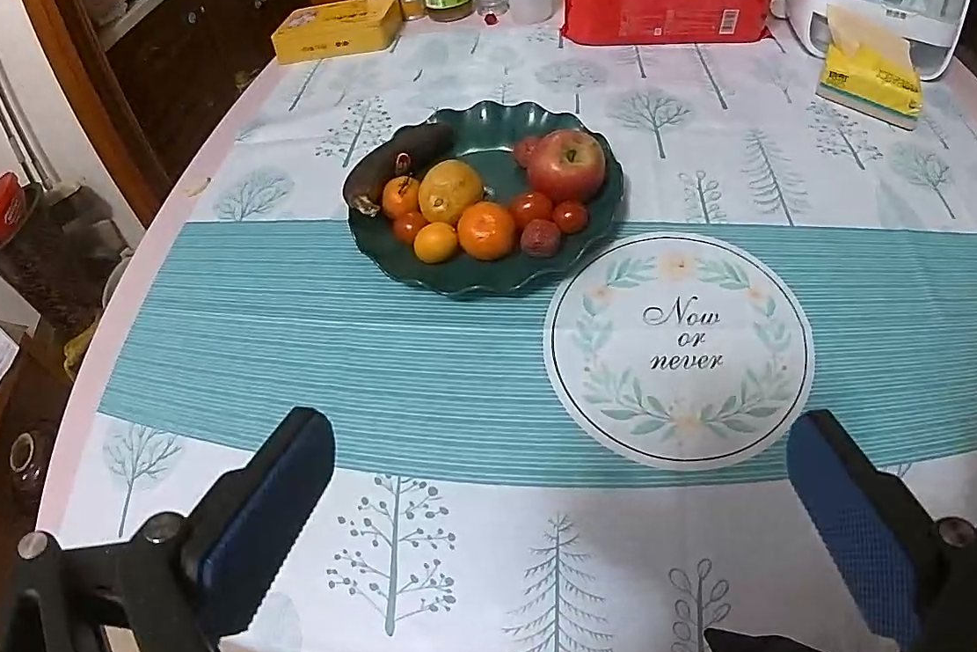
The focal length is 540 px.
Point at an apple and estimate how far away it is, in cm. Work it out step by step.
Position in the image: (566, 163)
Edge pixels: (523, 166), (606, 166)
Size in the image = 606 − 523 = 83 px
True size ≈ 6.8 cm
Distance from the camera = focal length × true size / size in the image = 540 × 6.8 / 83 = 44.2 cm
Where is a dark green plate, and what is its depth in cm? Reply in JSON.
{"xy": [487, 136], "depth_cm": 53.2}
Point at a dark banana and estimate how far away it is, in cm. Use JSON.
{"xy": [400, 167], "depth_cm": 47.4}
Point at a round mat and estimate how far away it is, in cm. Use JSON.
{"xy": [681, 346], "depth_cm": 38.5}
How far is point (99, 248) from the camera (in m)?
1.19
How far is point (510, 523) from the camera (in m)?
0.30
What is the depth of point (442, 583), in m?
0.28
